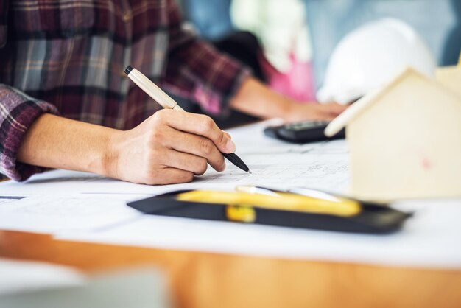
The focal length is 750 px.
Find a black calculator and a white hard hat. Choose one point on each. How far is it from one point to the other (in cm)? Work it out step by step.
Black calculator: at (303, 132), depth: about 95.7 cm
White hard hat: at (372, 60), depth: about 136.7 cm
Difference across the image: about 22.1 cm
Depth difference = 136.7 - 95.7 = 41.0 cm
Total distance = sqrt(difference across the image^2 + depth difference^2) = sqrt(22.1^2 + 41.0^2) = 46.6 cm
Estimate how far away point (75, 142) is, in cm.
81.1
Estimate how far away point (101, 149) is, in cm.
79.6
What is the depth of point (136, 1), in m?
1.208
